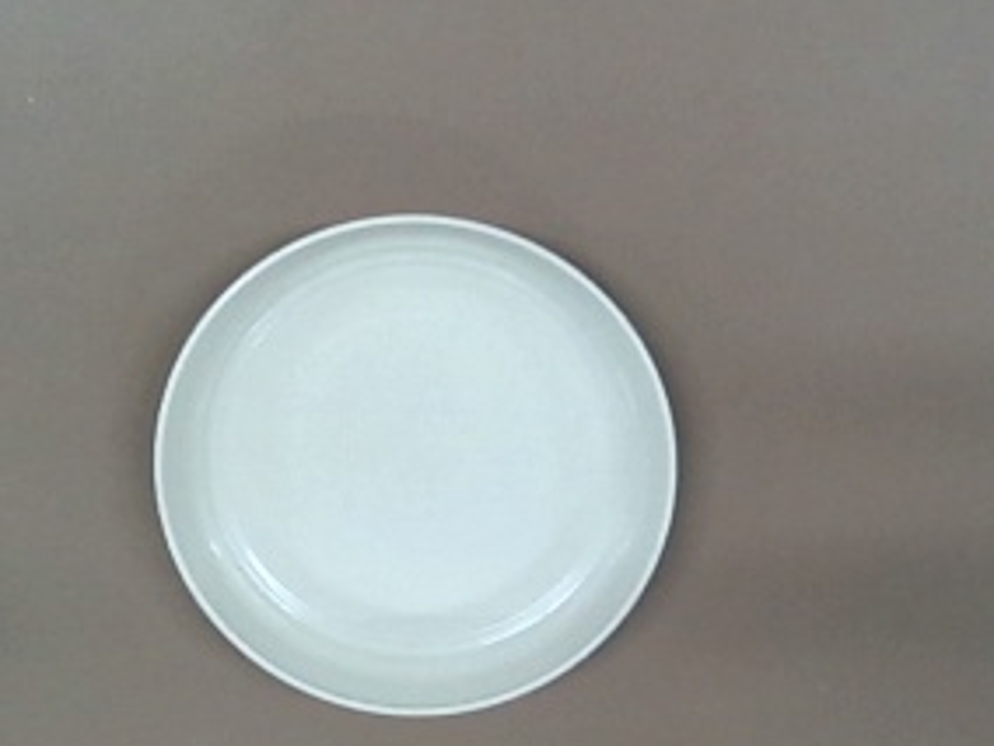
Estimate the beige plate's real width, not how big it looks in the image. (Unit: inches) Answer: 7.8 in
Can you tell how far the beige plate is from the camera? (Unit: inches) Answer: 21.1 in
